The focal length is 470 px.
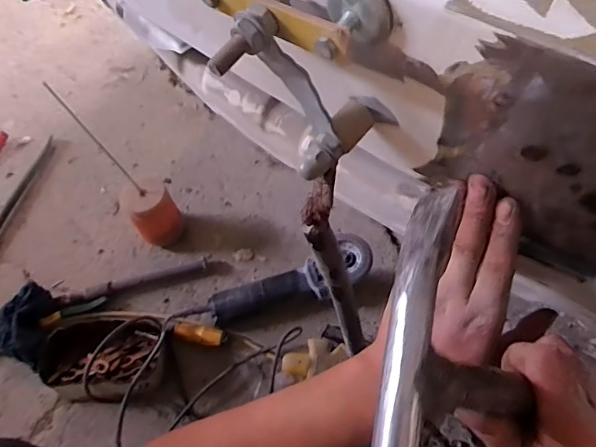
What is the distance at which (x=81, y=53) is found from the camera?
1.228 metres

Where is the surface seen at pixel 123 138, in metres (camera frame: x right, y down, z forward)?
(-0.403, -0.196, 1.092)

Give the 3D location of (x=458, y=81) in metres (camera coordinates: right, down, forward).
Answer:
(0.074, -0.066, 0.219)

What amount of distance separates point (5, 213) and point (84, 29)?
1.927 feet

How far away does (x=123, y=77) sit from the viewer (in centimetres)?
116.6

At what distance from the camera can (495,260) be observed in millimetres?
283

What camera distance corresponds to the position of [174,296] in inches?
34.23

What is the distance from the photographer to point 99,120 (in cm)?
110.1

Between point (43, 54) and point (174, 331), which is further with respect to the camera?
point (43, 54)

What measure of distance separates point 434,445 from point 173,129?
0.827 metres

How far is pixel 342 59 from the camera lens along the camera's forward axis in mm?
219

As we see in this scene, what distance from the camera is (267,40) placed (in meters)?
0.229

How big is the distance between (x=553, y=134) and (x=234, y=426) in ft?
0.948

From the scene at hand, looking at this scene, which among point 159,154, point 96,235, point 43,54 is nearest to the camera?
point 96,235

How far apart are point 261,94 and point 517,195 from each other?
21.7cm

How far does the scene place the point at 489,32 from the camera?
0.190 meters

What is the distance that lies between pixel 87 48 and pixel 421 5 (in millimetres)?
1255

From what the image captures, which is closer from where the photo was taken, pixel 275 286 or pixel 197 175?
pixel 275 286

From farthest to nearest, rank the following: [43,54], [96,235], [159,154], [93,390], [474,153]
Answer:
[43,54] > [159,154] > [96,235] > [93,390] > [474,153]

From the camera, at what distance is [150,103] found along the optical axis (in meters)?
1.136

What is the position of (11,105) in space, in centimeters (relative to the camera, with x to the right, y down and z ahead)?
(-67.7, -28.0, 111.5)

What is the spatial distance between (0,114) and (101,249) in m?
0.462
